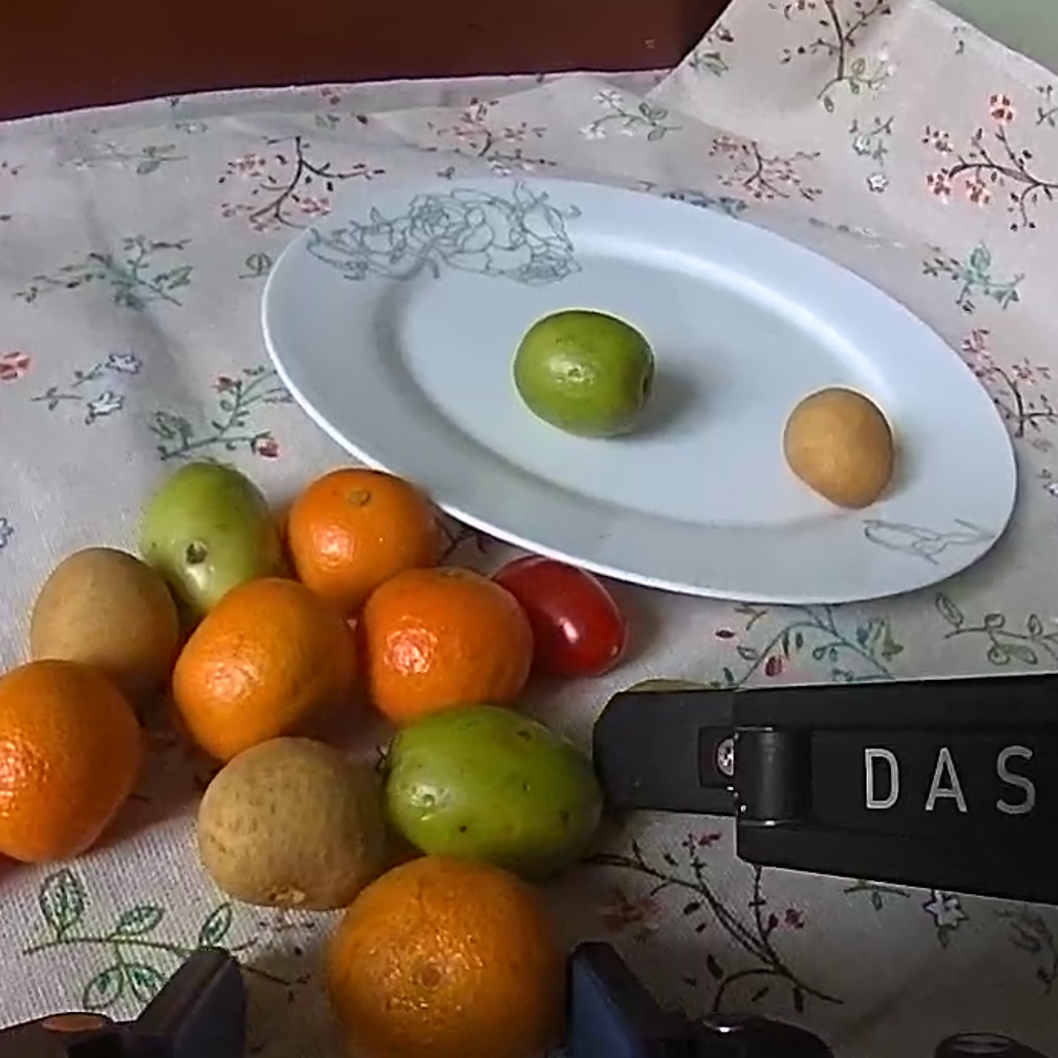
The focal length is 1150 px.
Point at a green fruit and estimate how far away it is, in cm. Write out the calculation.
Pixel: (481, 784)
Edges: (389, 763), (600, 813)
Size in pixels = √((600 - 389)² + (813 - 763)²) = 217 px
Actual size ≈ 3.4 cm
Depth = focal length × actual size / size in pixels = 1150 × 3.4 / 217 = 18.0 cm
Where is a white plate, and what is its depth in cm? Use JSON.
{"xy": [395, 314], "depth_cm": 28.9}
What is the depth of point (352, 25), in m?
0.375
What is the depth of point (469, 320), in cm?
29.6
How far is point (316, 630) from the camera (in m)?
0.184
